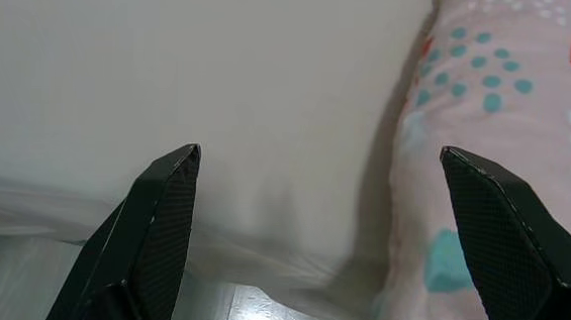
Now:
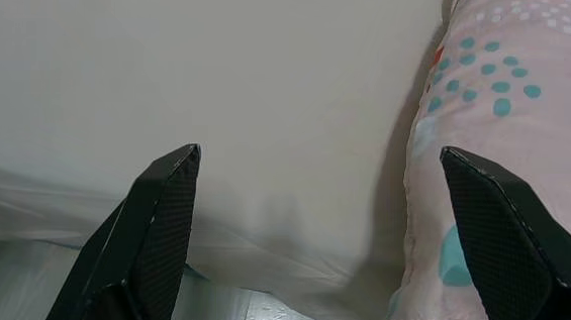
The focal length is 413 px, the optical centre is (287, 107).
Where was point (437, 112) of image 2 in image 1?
[425, 107]
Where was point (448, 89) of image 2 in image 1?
[437, 82]
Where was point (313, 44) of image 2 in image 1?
[299, 33]
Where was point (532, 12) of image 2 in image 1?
[525, 2]
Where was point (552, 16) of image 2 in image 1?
[545, 7]
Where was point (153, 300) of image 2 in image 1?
on the gripper
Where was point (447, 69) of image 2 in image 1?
[436, 61]
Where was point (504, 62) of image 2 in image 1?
[495, 54]
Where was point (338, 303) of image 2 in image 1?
[321, 300]
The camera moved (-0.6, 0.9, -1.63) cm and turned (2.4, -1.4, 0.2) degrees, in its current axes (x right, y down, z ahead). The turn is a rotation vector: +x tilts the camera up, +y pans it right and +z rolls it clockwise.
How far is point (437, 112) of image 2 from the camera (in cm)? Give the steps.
Same point in image 1: (425, 107)
Lens distortion: small
Without the rotation = (425, 107) rotated by (-2.4, 1.4, -0.2) degrees = (436, 124)
Disparity in y = 124 − 112 = 12 px
Pixels from centre = 124 − 107 = 17 px
Depth = (focal length × move down − pixels from centre × move ahead) ÷ disparity = (413 × 0.9 − 17 × (-1.63)) ÷ 12 = (371.7 − (-27.71)) ÷ 12 = 399.41 ÷ 12 = 33.3 cm
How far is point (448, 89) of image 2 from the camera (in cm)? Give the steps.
Same point in image 1: (437, 82)
Lens distortion: small
Without the rotation = (437, 82) rotated by (-2.4, 1.4, -0.2) degrees = (448, 99)
Disparity in y = 99 − 89 = 10 px
Pixels from centre = 99 − 107 = -8 px
Depth = (focal length × move down − pixels from centre × move ahead) ÷ disparity = (413 × 0.9 − (-8) × (-1.63)) ÷ 10 = (371.7 − 13.04) ÷ 10 = 358.66 ÷ 10 = 35.9 cm
